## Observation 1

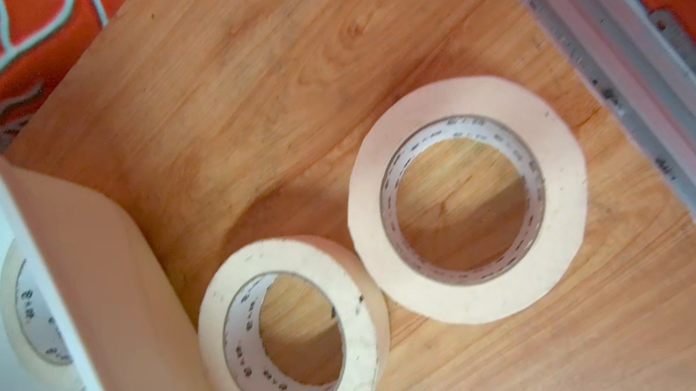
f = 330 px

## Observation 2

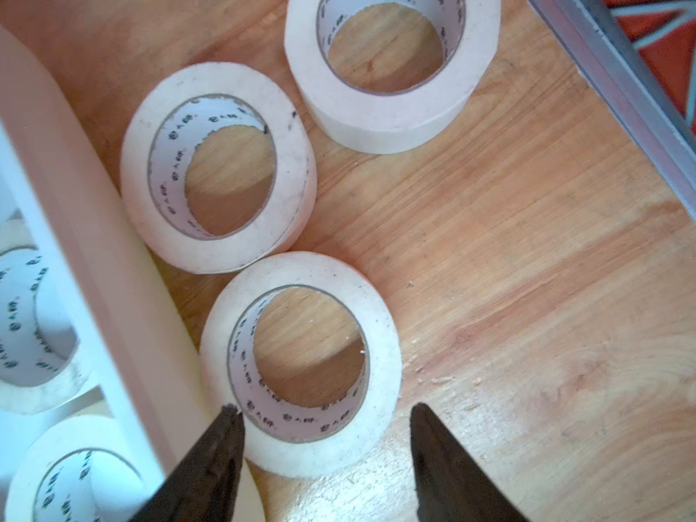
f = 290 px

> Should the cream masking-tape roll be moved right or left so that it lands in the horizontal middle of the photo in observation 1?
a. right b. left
b
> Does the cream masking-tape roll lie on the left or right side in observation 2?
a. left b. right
a
